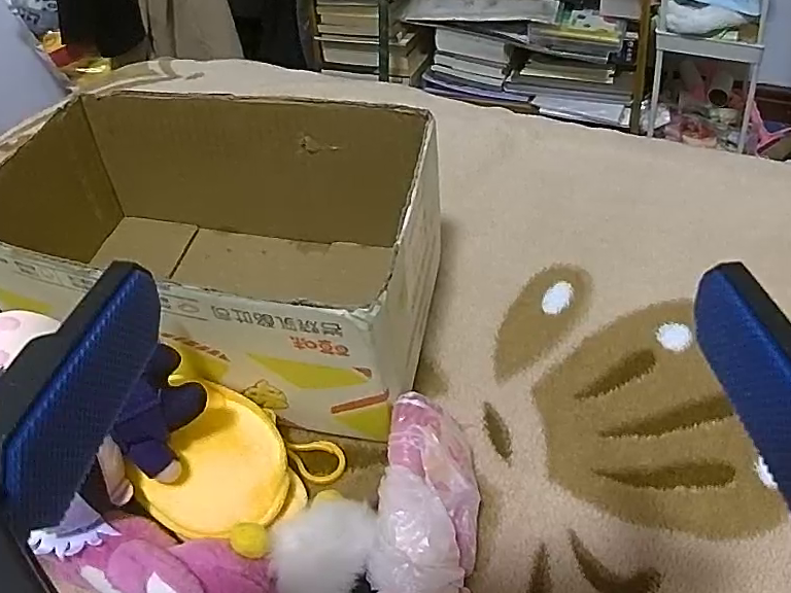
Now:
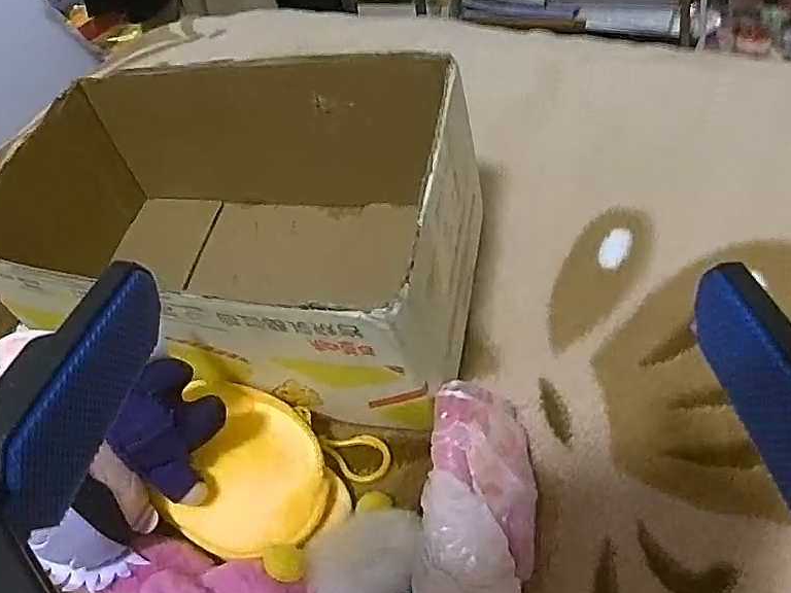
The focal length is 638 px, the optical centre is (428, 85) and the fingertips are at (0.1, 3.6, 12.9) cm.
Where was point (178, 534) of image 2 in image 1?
[146, 513]
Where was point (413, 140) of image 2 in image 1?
[390, 182]
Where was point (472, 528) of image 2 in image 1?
[425, 514]
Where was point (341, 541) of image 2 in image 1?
[302, 524]
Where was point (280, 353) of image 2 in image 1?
[261, 350]
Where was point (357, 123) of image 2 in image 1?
[338, 164]
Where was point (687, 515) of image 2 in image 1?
[615, 527]
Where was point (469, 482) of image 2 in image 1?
[422, 476]
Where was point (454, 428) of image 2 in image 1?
[410, 430]
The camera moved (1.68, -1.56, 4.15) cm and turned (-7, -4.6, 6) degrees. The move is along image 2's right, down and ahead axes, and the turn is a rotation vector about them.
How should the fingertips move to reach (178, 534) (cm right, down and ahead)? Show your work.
Same point in image 1: (146, 513)
Lens distortion: large, but it mostly cancels out here
Without the rotation = (146, 513) rotated by (7, 4.6, -6) degrees = (260, 420)
Disparity in y = 420 - 534 = -114 px
Pixels from centre = 420 - 85 = 335 px
Depth = (focal length * move down - pixels from centre * move ahead) / disparity = (638 * (-1.56) - 335 * 4.15) / (-114) = (-995.28 - 1390.25) / (-114) = -2385.53 / (-114) = 20.9 cm
Right of the camera ≈ -10.8 cm
Down from the camera ≈ 19.5 cm
From the fingertips = (right, down, depth) - fingertips = (-10.8, 19.5, 20.9) - (0.1, 3.6, 12.9) = (-10.9, 15.9, 8.0) cm
Between the fingers? no
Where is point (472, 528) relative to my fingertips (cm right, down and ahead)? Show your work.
Same point in image 1: (425, 514)
Lens distortion: large, but it mostly cancels out here
Without the rotation = (425, 514) rotated by (7, 4.6, -6) degrees = (513, 406)
Disparity in y = 406 - 528 = -122 px
Pixels from centre = 406 - 85 = 321 px
Depth = (focal length * move down - pixels from centre * move ahead) / disparity = (638 * (-1.56) - 321 * 4.15) / (-122) = (-995.28 - 1332.15) / (-122) = -2327.43 / (-122) = 19.1 cm
Right of the camera ≈ 1.6 cm
Down from the camera ≈ 16.2 cm
From the fingertips = (right, down, depth) - fingertips = (1.6, 16.2, 19.1) - (0.1, 3.6, 12.9) = (1.5, 12.6, 6.2) cm
Between the fingers? no
